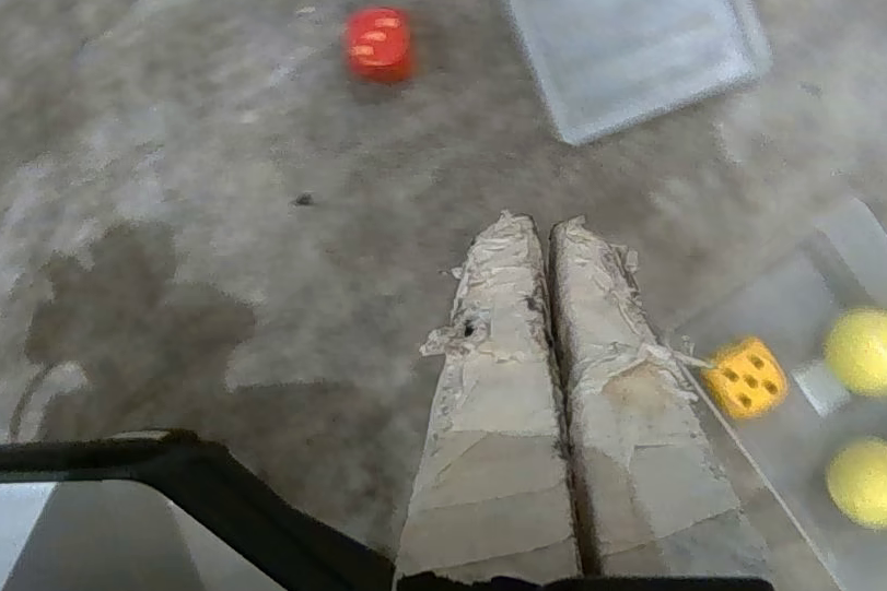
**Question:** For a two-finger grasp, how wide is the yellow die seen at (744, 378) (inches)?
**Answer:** about 2.1 in

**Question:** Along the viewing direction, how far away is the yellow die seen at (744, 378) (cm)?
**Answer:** about 53.8 cm

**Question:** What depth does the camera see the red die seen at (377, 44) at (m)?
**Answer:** about 0.555 m

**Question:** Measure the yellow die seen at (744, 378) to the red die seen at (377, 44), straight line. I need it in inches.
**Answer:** about 15.3 in

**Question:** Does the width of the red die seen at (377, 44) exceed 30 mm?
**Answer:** yes

